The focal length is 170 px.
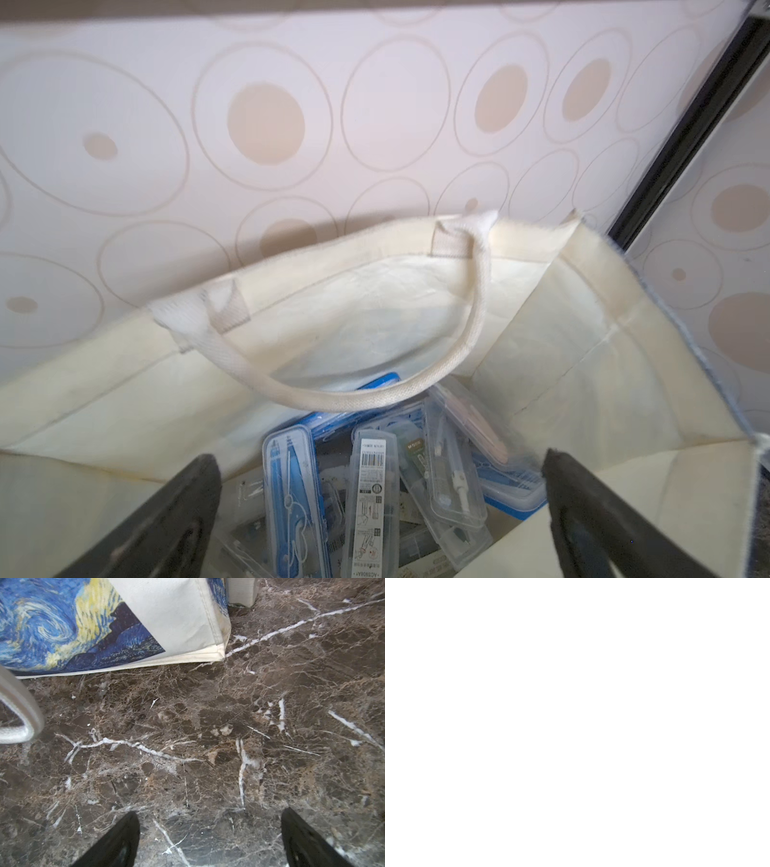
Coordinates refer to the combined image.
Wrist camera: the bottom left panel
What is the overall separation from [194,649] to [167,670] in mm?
58

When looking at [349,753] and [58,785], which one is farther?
[58,785]

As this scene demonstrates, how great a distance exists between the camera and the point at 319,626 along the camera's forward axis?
215 mm

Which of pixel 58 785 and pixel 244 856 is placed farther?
pixel 58 785

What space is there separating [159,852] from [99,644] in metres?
0.217

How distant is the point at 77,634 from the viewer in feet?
0.561

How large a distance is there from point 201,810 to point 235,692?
142mm

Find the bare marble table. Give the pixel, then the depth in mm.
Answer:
(229, 730), 208 mm

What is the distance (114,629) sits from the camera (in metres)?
0.167

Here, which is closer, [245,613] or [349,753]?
[349,753]

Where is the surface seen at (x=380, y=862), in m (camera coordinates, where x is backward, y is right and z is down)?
(-0.141, 0.178, 0.123)

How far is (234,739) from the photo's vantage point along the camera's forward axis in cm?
20.4

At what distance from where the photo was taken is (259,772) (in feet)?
0.615

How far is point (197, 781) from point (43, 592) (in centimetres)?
20.7

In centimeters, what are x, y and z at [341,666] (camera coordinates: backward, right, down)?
(-19.4, 18.9, -6.6)

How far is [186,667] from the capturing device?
0.813 ft

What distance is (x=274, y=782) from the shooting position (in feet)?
0.594

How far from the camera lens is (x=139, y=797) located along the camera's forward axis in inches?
8.31
